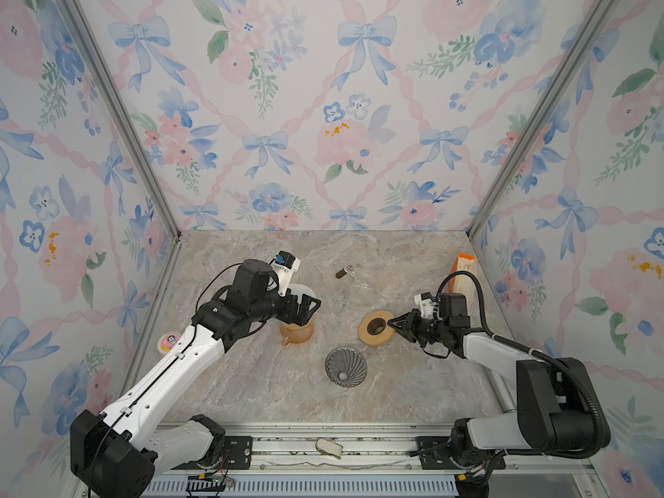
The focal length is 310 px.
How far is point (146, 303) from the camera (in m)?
1.066
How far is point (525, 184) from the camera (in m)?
0.984
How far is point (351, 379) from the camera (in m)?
0.845
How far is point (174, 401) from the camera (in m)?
0.422
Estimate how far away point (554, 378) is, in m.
0.491
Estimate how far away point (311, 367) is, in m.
0.892
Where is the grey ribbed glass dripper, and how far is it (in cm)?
(346, 366), 85.8 cm
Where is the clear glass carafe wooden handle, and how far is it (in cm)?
(342, 271), 101.1 cm
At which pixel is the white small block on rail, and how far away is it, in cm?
(327, 447), 74.1 cm
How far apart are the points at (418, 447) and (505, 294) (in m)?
0.627
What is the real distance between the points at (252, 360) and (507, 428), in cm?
62.4
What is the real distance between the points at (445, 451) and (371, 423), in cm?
18.1
